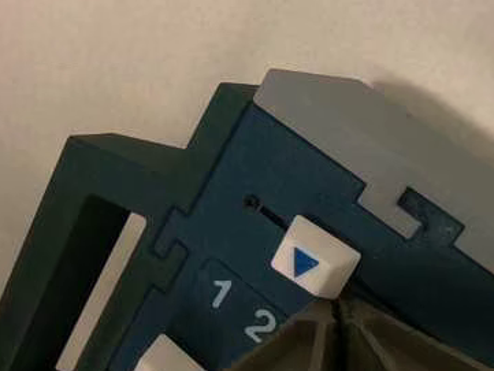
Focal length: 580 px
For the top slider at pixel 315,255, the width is 0.019 metres.
